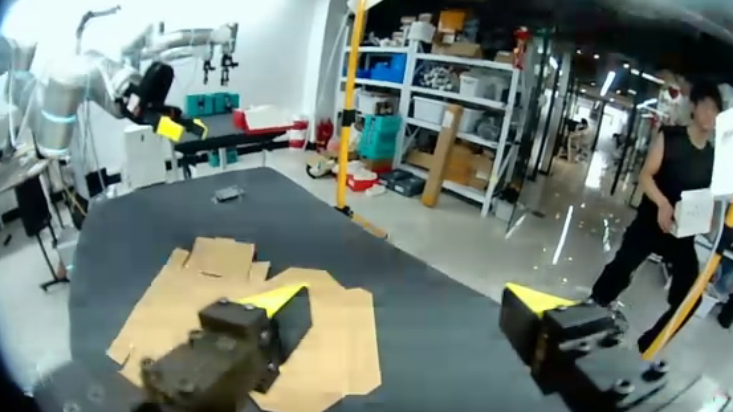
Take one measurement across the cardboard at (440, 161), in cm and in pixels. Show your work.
Real size ≈ 97.7 cm
Edges: (428, 206), (455, 105)
Size in the image = √((455 - 428)² + (206 - 105)²) = 105 px
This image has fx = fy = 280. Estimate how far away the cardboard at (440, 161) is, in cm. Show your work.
Distance = focal length · real size / size in the image = 280 · 97.7 / 105 = 260.5 cm
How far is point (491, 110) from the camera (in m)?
2.624
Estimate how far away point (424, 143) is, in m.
3.200
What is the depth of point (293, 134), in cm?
357.3
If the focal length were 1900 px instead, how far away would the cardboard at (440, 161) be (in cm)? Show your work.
Distance = focal length · real size / size in the image = 1900 · 97.7 / 105 = 1767.9 cm
